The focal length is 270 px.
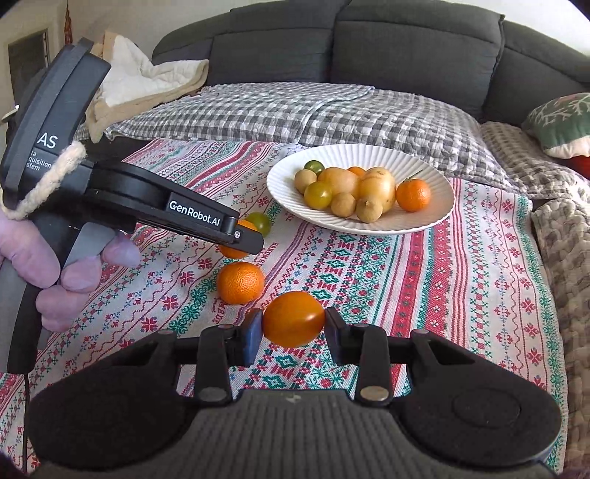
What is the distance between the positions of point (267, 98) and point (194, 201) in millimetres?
524

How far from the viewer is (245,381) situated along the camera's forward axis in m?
0.164

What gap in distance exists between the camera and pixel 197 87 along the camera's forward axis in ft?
3.324

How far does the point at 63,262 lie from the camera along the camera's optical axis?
105mm

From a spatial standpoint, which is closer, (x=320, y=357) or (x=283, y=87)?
(x=320, y=357)

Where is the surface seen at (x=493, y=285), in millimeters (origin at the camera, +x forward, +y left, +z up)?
(202, -185, -32)

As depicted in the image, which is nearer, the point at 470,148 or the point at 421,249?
the point at 421,249

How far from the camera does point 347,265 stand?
239mm

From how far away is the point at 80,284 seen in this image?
111mm

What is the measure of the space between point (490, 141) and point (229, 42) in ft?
3.565

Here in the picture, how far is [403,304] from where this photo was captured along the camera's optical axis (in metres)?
0.202

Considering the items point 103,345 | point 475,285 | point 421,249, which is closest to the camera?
point 103,345

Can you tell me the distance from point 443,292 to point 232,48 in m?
1.225

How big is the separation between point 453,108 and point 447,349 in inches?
31.81

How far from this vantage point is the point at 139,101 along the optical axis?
33.69 inches

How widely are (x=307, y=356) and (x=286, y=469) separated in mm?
146

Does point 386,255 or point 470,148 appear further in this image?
point 470,148

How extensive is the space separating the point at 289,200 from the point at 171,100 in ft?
3.334

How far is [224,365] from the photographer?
0.069m

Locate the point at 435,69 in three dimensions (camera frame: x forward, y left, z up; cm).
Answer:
(62.0, -43.6, 55.5)

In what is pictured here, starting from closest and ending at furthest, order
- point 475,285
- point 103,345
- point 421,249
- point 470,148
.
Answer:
point 103,345 → point 475,285 → point 421,249 → point 470,148

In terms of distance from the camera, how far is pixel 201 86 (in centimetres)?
102.0

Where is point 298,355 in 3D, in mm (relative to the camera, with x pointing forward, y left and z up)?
(179, -4, -72)
